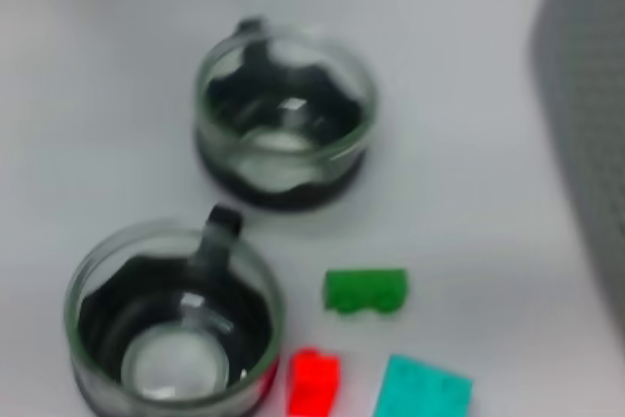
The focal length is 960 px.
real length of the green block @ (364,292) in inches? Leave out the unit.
1.3
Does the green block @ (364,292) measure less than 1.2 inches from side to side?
Yes.
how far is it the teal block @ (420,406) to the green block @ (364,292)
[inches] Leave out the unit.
1.9
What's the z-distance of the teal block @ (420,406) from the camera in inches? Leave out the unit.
13.7
